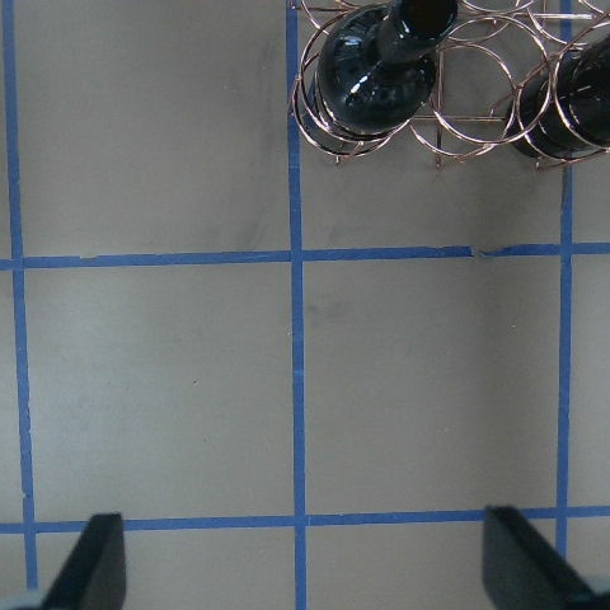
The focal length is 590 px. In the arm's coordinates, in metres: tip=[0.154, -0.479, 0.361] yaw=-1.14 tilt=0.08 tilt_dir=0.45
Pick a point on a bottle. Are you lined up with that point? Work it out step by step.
Bottle: at (606, 85)
Spot straight below the gripper: (271, 364)
Gap right in the picture ~ 0.206 m
Gap up in the picture ~ 0.187 m
Picture right, in the arm's axes = (cos(yaw), sin(yaw)) = (cos(-1.14), sin(-1.14)) = (0.418, -0.909)
Picture up, in the arm's axes = (-sin(yaw), cos(yaw)) = (0.909, 0.418)
Move = gap right * picture right + gap up * picture up = 0.206 * (0.418, -0.909) + 0.187 * (0.909, 0.418) = (0.256, -0.109) m
New position = tip + move = (0.154, -0.479) + (0.256, -0.109) = (0.410, -0.588) m
Distance to move = sqrt(0.256**2 + (-0.109)**2) = 0.278 m
Lined up (within 0.02 m)? 0.278 >= 0.02, so no
